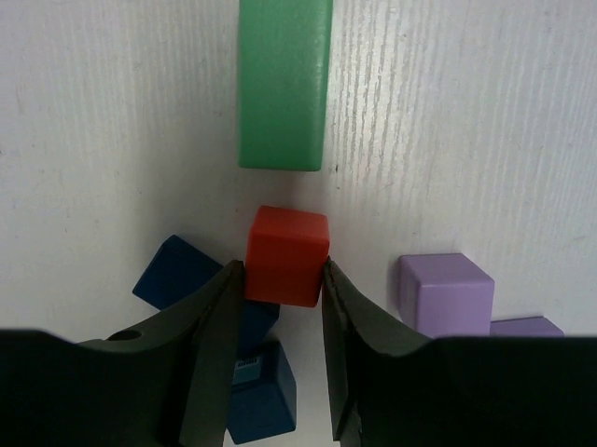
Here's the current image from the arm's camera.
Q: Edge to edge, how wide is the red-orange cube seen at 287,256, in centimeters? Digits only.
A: 3.0
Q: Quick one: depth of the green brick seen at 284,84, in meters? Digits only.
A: 0.120
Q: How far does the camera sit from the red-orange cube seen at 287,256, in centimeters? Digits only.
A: 13.6
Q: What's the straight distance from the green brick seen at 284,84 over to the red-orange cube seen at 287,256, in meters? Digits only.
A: 0.060
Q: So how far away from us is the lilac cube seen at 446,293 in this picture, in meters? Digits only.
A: 0.141
